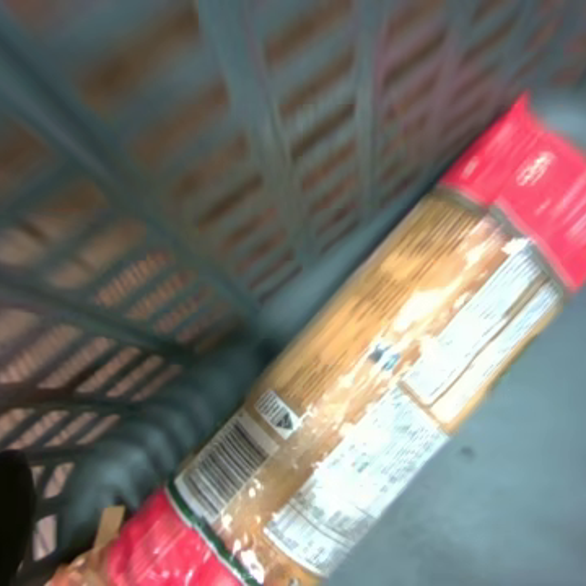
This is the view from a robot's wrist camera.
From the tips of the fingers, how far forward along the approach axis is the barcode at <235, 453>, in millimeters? Approximately 100 millimeters.
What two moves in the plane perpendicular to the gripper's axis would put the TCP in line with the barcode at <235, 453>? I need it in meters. Left 0.029 meters, then down 0.086 meters.
